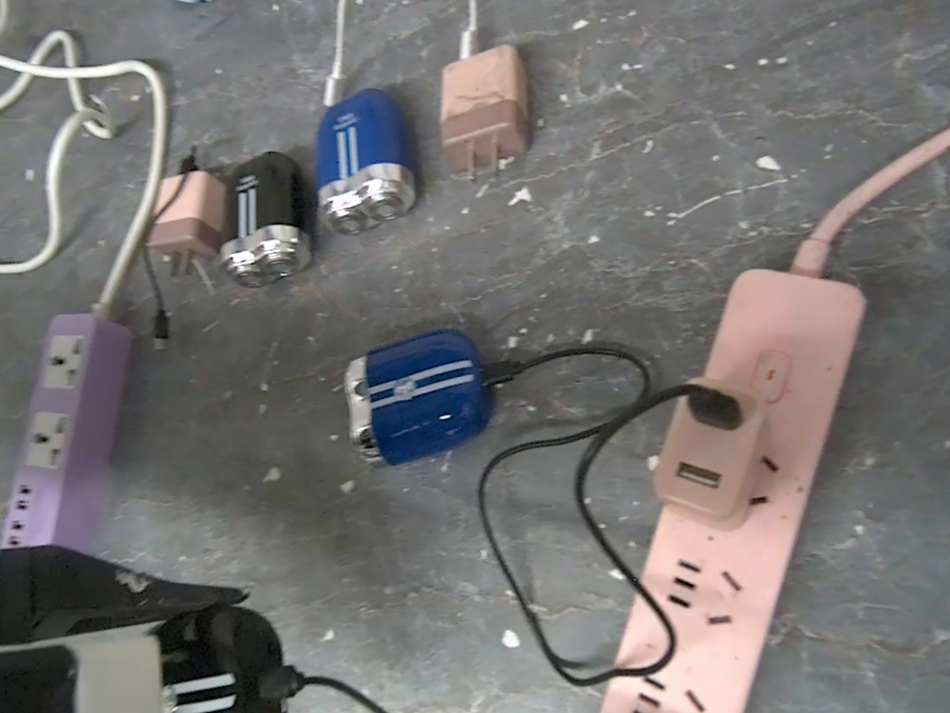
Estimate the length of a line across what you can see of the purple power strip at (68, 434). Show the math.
True size ≈ 5.9 cm
Edge pixels: (25, 426), (112, 443)
Apparent size = sqrt((112 - 25)^2 + (443 - 426)^2) = 89 px
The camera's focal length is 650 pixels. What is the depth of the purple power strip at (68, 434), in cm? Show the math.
Depth = focal length * true size / apparent size = 650 * 5.9 / 89 = 43.1 cm
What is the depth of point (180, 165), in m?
0.437
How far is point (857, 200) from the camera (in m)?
0.258
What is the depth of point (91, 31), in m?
0.553
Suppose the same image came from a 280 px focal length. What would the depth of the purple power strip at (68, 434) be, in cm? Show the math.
Depth = focal length * true size / apparent size = 280 * 5.9 / 89 = 18.6 cm
